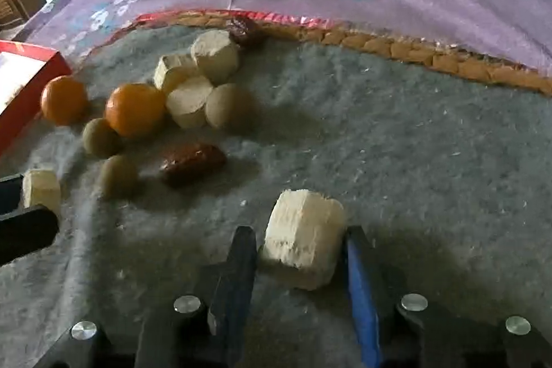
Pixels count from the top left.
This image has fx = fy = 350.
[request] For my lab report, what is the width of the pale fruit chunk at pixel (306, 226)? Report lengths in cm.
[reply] 2.5 centimeters
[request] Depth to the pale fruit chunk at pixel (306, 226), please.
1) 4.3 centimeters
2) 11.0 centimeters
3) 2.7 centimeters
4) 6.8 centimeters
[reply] 2
